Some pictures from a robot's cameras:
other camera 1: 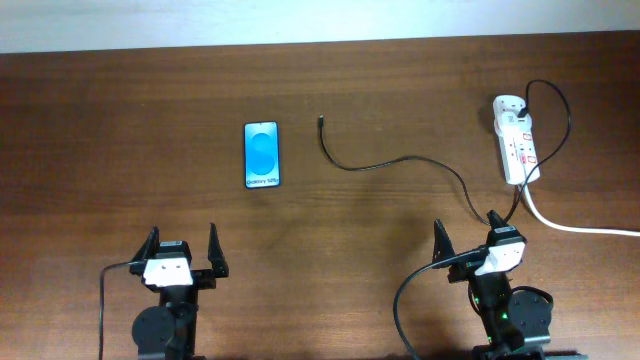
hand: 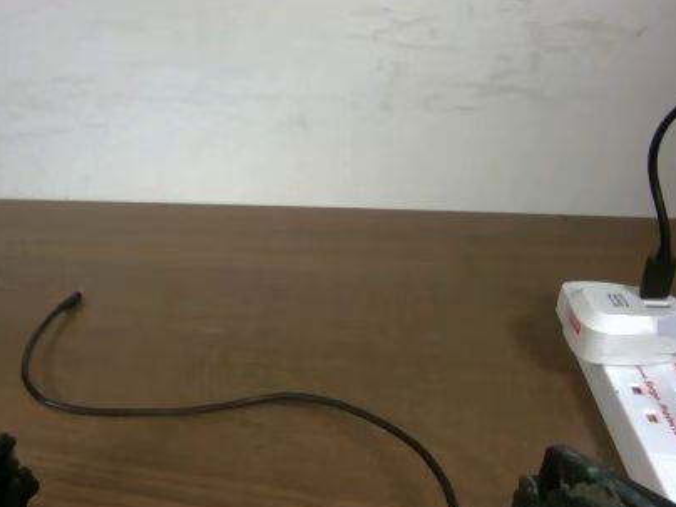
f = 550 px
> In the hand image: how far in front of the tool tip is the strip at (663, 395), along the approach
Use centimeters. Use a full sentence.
The approach depth from the fingertips to the strip at (663, 395) is about 18.0 cm.
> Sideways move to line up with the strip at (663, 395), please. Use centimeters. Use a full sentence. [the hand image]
The lateral move that lines the hand up with the strip at (663, 395) is 21.8 cm right.
